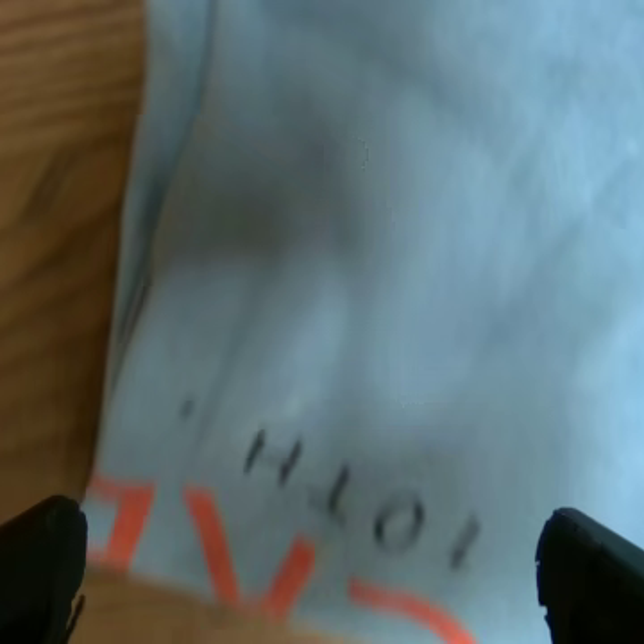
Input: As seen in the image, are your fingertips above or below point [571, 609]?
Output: above
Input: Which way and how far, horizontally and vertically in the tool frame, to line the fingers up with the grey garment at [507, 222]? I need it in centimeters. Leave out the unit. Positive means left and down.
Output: -4.8, -3.1
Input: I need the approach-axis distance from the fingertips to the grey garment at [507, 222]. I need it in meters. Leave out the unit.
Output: 0.070
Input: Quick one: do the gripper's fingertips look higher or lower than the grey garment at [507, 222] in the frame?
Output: lower
